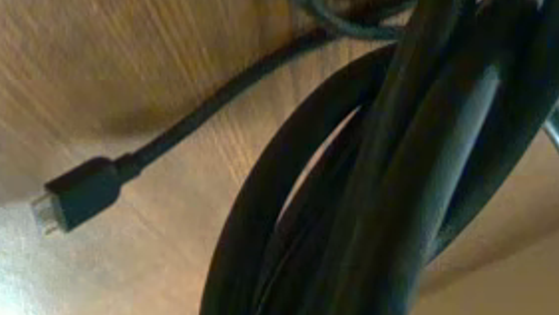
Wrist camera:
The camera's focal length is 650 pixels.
Comparing the point at (205, 102) and the point at (88, 258), the more distant object is the point at (88, 258).
For the point at (54, 52) versus the point at (474, 82), the deeper object is the point at (54, 52).
Comparing the point at (400, 236) with the point at (552, 196), the object at greater depth is the point at (552, 196).
The camera's distance to the point at (62, 26) comes out to 16.5 centimetres.
A string stretched from the point at (54, 52) to the point at (88, 258) would measure 15.0 centimetres.
The point at (62, 26) and the point at (474, 82) sit about 11.8 centimetres from each other.
